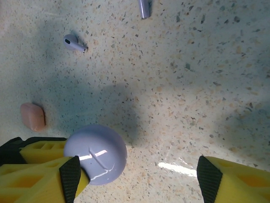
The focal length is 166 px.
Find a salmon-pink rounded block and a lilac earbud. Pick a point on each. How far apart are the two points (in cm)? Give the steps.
Salmon-pink rounded block: pixel (33, 116), depth ~ 25.9 cm
Lilac earbud: pixel (74, 42), depth ~ 16.6 cm
Offset across the image ~ 12.9 cm
Depth offset = 25.9 - 16.6 = 9.3 cm
Straight-line distance = sqrt(offset across the image**2 + depth offset**2) = sqrt(12.9**2 + 9.3**2) = 15.9 cm
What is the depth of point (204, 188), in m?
0.084
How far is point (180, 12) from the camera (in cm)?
10.4
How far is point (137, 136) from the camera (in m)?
0.147
